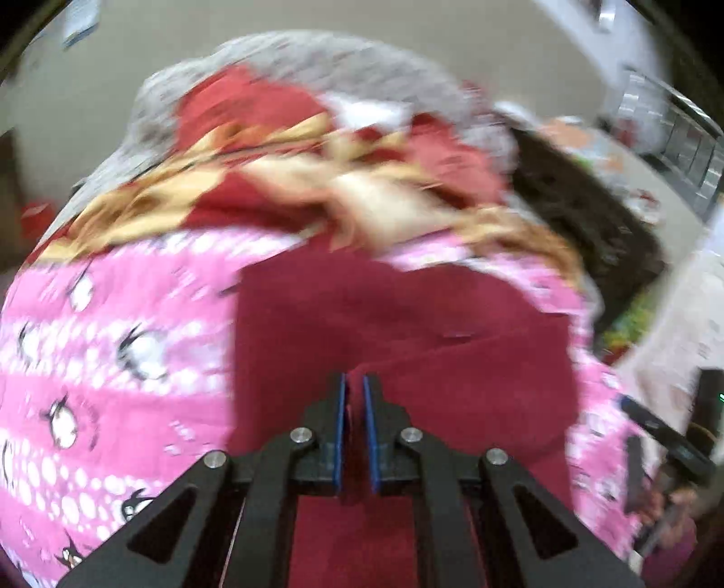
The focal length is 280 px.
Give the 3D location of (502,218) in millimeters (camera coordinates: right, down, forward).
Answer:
(292, -173, 452)

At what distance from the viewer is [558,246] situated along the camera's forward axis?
18.17 inches

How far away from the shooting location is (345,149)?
376mm

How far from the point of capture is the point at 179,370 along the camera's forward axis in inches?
7.56

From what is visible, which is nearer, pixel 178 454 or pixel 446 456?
pixel 446 456

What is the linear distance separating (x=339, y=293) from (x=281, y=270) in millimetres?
47

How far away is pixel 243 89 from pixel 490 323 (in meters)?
0.668

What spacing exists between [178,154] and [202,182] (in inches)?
8.29

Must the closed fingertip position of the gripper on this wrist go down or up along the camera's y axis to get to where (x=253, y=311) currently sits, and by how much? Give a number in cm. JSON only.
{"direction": "up", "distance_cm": 3.3}

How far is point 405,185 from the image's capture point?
12.92 inches

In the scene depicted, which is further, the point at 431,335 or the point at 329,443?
the point at 431,335

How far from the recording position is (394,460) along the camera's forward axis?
2.68 inches

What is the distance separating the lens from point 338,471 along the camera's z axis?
66 millimetres

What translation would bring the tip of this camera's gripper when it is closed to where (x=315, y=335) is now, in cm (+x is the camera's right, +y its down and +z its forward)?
(-2.4, -1.6, 6.1)

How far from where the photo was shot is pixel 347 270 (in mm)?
218

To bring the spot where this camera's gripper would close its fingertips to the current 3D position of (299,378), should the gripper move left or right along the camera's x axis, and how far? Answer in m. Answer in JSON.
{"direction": "left", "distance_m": 0.032}

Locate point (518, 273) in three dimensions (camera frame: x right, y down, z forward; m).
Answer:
(0.254, -0.053, 0.360)

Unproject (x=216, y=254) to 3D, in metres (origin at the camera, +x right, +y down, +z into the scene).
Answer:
(-0.127, -0.052, 0.239)

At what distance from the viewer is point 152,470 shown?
5.79 inches

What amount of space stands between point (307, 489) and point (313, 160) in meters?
0.321

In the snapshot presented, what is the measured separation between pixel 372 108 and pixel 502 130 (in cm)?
61.5

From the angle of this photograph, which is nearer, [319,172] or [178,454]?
[178,454]

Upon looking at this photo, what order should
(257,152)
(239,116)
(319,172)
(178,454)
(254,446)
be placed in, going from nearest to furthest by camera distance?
(254,446) → (178,454) → (319,172) → (257,152) → (239,116)

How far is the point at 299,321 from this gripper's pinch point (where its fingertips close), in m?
0.075

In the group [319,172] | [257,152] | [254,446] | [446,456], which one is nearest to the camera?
[446,456]

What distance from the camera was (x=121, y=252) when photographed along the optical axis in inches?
8.05

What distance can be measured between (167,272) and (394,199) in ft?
0.820
